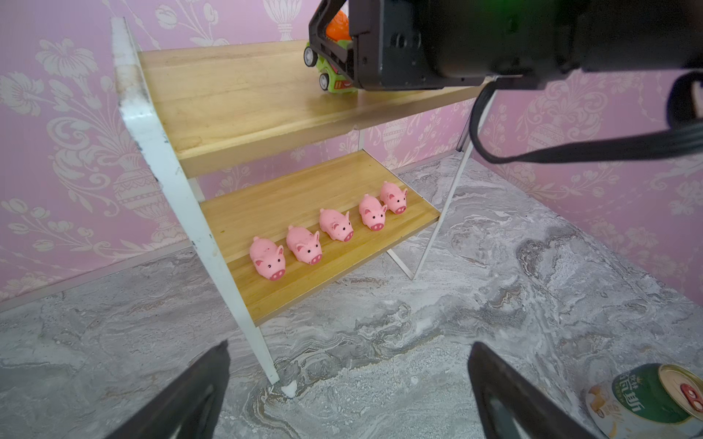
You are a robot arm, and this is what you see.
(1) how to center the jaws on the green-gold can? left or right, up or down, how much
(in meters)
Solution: 0.336m to the right and 0.226m down
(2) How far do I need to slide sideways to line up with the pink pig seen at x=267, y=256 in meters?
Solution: 0.086m to the left
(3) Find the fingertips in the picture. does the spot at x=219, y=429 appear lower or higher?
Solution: lower
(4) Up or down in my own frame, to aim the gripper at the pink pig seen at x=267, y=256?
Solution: down
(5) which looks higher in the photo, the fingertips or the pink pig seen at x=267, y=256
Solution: the pink pig seen at x=267, y=256
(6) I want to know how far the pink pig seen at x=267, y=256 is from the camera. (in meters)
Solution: 0.262m
